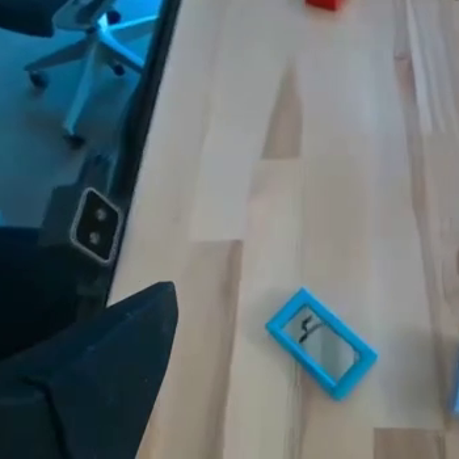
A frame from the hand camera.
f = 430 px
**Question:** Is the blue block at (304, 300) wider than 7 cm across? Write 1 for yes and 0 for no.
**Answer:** 0

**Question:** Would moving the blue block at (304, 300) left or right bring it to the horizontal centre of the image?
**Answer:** left

